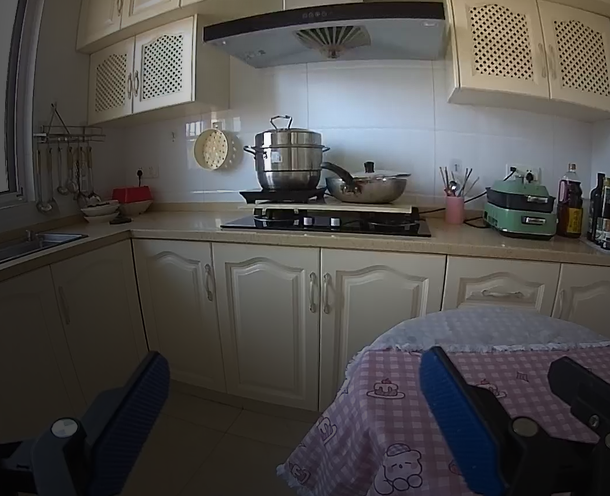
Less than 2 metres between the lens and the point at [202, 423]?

yes

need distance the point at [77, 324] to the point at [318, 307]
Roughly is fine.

0.9 metres

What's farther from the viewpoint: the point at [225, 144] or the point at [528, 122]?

the point at [225, 144]

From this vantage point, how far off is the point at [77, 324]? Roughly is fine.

1.1 metres

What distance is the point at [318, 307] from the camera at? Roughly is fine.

1.2 metres

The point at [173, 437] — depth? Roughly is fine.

1.2 metres

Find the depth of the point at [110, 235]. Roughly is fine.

1.3 metres

